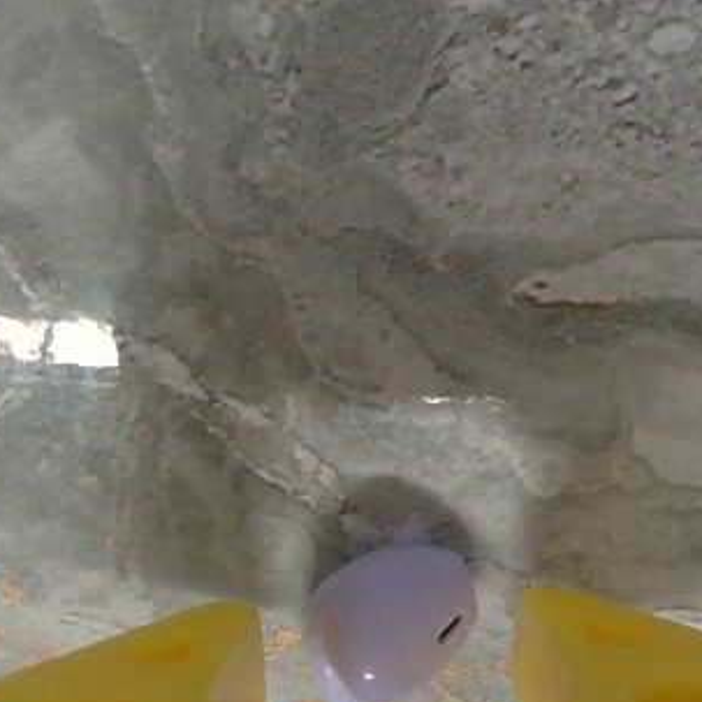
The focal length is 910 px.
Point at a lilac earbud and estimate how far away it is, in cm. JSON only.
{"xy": [392, 615], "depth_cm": 9.0}
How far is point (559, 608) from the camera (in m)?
0.084
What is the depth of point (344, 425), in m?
0.088
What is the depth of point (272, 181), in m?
0.077
